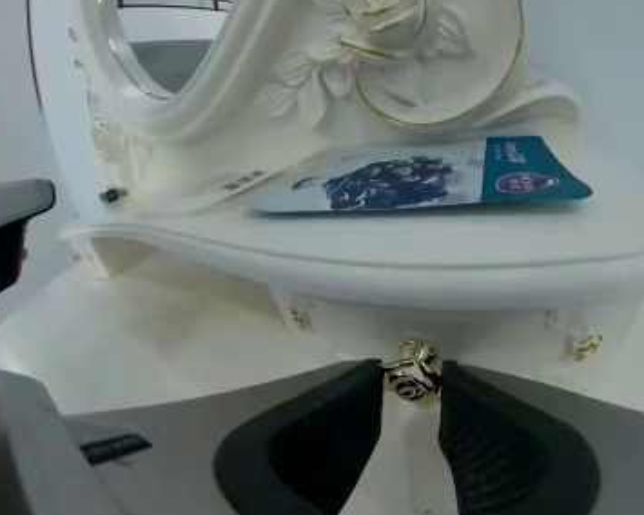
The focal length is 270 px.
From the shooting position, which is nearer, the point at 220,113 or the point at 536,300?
the point at 536,300

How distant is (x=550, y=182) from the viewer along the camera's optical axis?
70 millimetres

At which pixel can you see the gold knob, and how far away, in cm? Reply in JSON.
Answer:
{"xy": [414, 374], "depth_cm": 9.9}

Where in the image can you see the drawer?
(470, 320)

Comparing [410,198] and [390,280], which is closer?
[390,280]

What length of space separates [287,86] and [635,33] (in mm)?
261

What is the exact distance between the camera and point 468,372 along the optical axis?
85 mm

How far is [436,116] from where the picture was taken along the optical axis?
14.4 cm

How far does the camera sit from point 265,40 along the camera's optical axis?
174 millimetres

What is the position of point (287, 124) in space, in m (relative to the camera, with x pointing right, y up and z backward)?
(-0.033, 0.107, -0.215)

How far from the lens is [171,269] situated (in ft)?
1.162

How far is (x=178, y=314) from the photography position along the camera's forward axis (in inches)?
10.32

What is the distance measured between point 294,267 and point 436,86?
0.449ft

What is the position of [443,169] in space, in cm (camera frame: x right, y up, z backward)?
(5.2, 3.9, -10.8)

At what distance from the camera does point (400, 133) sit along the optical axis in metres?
0.166

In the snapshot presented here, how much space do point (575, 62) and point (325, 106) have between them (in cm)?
18.3

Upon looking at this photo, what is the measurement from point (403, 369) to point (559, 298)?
0.068m

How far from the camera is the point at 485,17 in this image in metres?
0.096

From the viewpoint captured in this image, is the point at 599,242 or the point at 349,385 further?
the point at 349,385
